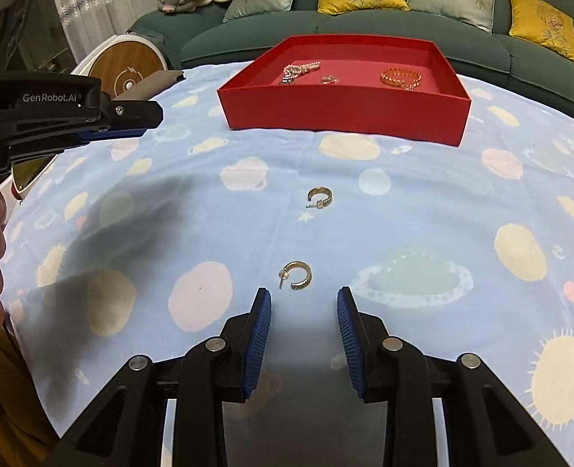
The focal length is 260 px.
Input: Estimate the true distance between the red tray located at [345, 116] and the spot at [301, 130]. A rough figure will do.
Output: About 48 mm
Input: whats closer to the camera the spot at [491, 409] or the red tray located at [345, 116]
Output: The spot at [491, 409]
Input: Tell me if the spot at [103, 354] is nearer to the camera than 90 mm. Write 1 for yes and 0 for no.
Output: 0
